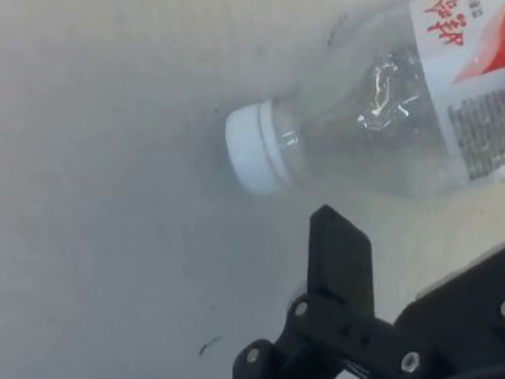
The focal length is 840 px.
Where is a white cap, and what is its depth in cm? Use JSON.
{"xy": [252, 140], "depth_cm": 28.4}
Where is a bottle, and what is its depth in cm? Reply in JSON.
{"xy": [458, 89], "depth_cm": 25.3}
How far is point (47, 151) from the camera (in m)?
0.330
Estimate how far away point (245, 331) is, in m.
0.396
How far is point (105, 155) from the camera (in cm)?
33.2
